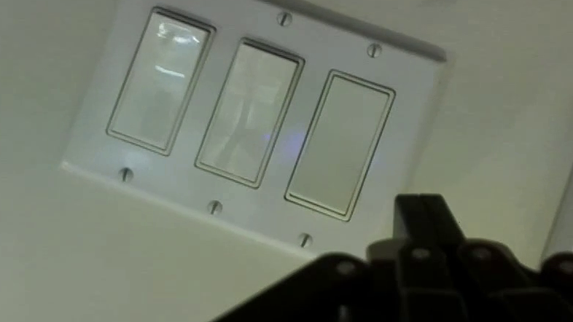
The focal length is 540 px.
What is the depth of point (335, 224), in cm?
26.4
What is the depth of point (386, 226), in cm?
26.4
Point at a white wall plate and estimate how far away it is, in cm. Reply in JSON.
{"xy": [259, 101], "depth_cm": 26.5}
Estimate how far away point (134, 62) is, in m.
0.266
